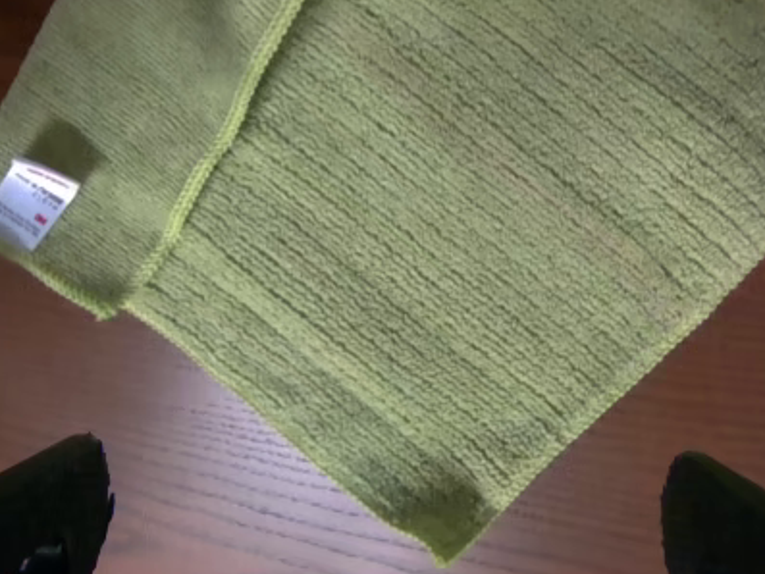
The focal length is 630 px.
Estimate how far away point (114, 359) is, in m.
0.246
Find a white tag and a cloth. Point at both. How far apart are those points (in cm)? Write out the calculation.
White tag: at (35, 191), depth ≈ 21.3 cm
Cloth: at (448, 143), depth ≈ 20.4 cm
Offset across the image ≈ 14.1 cm
Depth offset = 21.3 − 20.4 = 0.9 cm
Distance = √(offset across the image² + depth offset²) = √(14.1² + 0.9²) = 14.1 cm
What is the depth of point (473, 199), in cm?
20.6
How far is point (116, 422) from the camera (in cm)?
25.2
